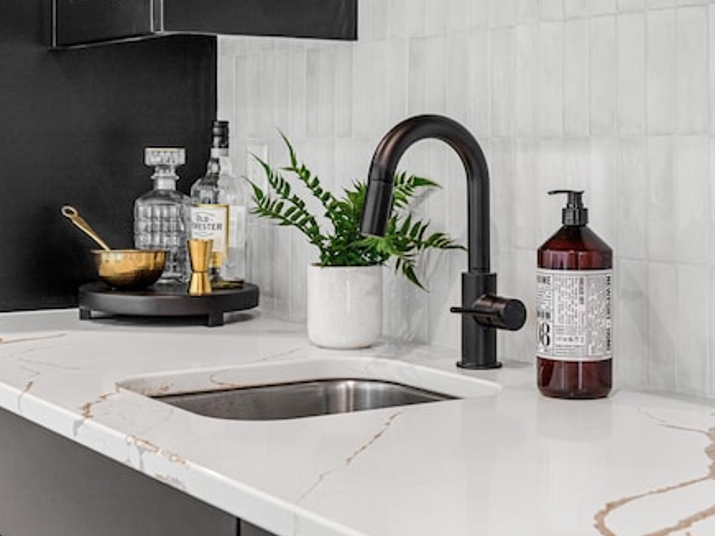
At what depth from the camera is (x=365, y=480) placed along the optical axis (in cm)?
124

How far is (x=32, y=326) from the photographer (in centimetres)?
235

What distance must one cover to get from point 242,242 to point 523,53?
2.65 ft

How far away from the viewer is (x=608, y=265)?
1628mm

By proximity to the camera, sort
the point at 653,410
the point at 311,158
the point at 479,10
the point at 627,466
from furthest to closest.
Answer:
the point at 311,158
the point at 479,10
the point at 653,410
the point at 627,466

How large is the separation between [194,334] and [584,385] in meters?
0.84

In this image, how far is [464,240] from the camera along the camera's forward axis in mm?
2062

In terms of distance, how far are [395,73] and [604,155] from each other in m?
0.53

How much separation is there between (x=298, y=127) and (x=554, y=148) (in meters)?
0.72

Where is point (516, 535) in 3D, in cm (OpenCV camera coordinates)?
(13, 21, 106)

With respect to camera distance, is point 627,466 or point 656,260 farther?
point 656,260

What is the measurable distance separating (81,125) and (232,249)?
1.31 ft

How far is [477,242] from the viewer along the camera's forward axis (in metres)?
1.84

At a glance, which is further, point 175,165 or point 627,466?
point 175,165

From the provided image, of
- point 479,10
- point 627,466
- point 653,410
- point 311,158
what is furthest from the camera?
point 311,158

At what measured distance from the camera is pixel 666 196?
1.70 metres

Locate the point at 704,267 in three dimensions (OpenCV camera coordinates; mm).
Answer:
(428, -1, 1654)

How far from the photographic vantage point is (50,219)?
2.58 metres

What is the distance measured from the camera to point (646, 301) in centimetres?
174

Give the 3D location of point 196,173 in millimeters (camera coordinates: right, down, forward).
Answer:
(-329, -193, 2739)

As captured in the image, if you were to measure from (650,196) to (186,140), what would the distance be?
1.25m

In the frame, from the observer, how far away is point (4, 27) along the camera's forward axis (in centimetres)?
251

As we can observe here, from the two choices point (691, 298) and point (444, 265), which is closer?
point (691, 298)
